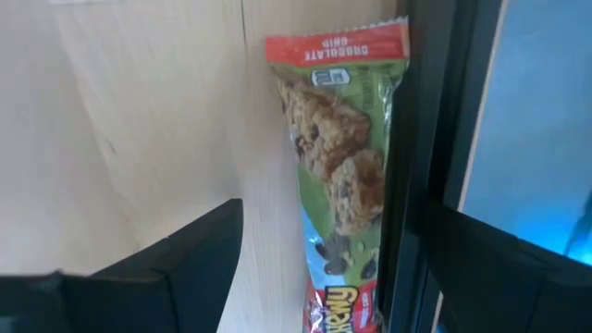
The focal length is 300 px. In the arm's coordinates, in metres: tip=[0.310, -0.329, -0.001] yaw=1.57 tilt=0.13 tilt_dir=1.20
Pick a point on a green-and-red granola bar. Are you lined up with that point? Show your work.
Green-and-red granola bar: at (341, 185)
Spot straight below the gripper: (325, 216)
Offset right in the image ≈ 0.002 m
Offset up in the image ≈ 0.017 m
Image right, in the arm's axes = (cos(yaw), sin(yaw)) = (cos(1.57), sin(1.57)) = (0.001, 1.000)
Image up, in the arm's axes = (-sin(yaw), cos(yaw)) = (-1.000, 0.001)
Move = offset right * image right + offset up * image up = 0.002 * (0.001, 1.000) + 0.017 * (-1.000, 0.001) = (-0.017, 0.002) m
Goal = tip + move = (0.310, -0.329) + (-0.017, 0.002) = (0.293, -0.327) m
Length of the move = sqrt((-0.017)^2 + 0.002^2) = 0.017 m
Lined up (within 0.02 m)? 0.017 < 0.02, so yes
